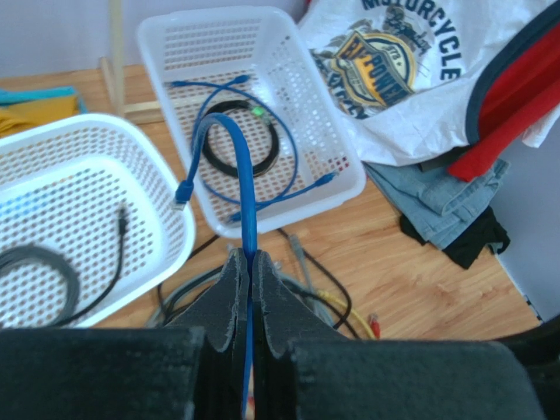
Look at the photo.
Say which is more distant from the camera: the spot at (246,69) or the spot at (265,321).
The spot at (246,69)
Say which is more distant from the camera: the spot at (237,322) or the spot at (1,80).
The spot at (1,80)
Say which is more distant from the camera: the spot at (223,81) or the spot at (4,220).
The spot at (223,81)
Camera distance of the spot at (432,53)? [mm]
593 mm
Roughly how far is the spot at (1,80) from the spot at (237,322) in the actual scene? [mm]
718 mm
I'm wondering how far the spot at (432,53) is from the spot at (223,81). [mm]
341 mm
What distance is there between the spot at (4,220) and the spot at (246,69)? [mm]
464 mm
